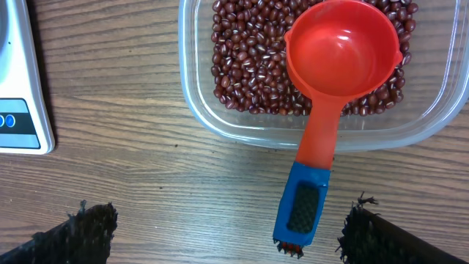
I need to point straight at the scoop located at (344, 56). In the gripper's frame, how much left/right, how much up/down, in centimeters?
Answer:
Right 7.4cm, up 5.1cm.
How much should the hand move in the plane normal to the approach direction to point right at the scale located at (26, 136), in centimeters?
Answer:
Left 22.0cm, down 3.8cm.
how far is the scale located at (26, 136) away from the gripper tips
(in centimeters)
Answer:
About 26.9cm.
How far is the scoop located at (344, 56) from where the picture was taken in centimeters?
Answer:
About 15.8cm.
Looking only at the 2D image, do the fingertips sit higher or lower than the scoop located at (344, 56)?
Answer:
Lower.
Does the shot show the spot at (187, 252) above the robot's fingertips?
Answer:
No.
